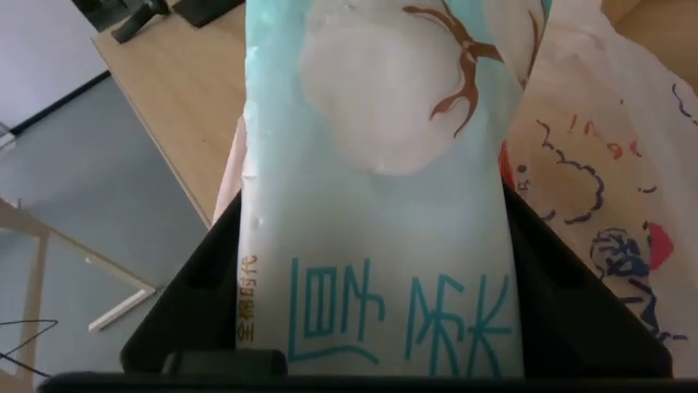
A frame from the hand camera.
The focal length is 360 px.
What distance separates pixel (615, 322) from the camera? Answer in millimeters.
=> Close to 70 millimeters.
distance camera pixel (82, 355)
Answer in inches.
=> The depth is 53.2 inches.
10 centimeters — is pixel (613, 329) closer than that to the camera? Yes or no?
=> Yes.
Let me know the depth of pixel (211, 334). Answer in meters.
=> About 0.068 meters.
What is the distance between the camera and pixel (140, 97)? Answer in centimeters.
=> 61.6 centimeters, roughly.
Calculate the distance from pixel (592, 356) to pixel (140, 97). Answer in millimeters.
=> The distance is about 715 millimeters.
